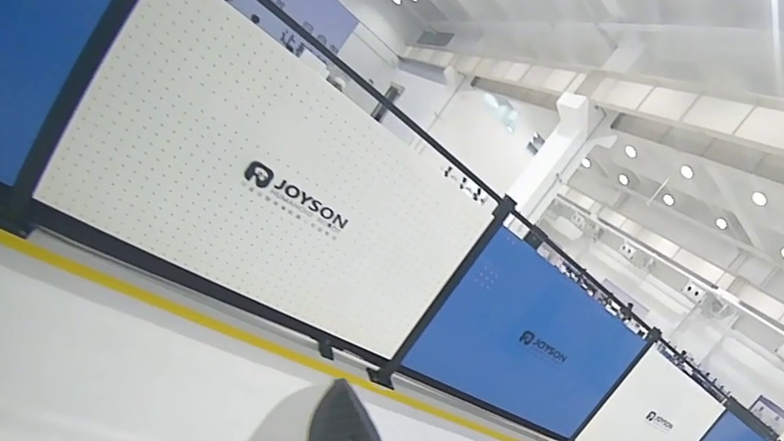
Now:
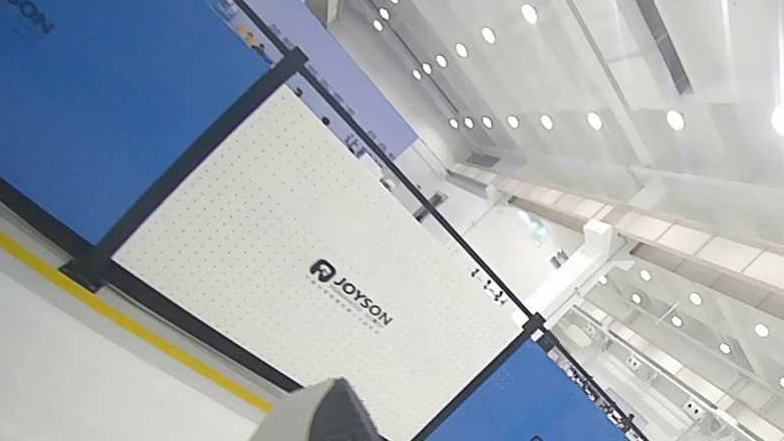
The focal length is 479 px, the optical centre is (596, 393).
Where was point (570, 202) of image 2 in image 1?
[538, 75]
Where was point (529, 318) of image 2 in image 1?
[499, 203]
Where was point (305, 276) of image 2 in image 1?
[241, 183]
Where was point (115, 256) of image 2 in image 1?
[35, 194]
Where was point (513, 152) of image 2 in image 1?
[467, 24]
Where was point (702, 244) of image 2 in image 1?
[688, 106]
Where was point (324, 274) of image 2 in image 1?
[261, 178]
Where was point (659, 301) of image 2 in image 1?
[648, 179]
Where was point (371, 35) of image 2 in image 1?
out of view
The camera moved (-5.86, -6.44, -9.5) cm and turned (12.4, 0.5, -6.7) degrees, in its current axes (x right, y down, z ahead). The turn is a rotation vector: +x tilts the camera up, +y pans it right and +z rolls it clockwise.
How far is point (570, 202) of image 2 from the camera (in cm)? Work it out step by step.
Same point in image 1: (538, 75)
Lens distortion: too large to triangulate
Depth by eye ≈ 1309.4 cm
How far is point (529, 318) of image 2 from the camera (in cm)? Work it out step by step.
Same point in image 1: (499, 203)
Lens distortion: small
Corrected for the turn = (499, 203) rotated by (-12.4, -0.5, 6.7) degrees = (516, 305)
Parallax in x = 516 − 529 = -13 px
Pixels from centre = 516 − 596 = -80 px
Depth = (focal length × move right − pixels from centre × move ahead) / parallax = (479 × (-5.86) − (-80) × (-9.5)) / (-13) = (-2806.94 − 760) / (-13) = -3566.94 / (-13) = 274.4 cm
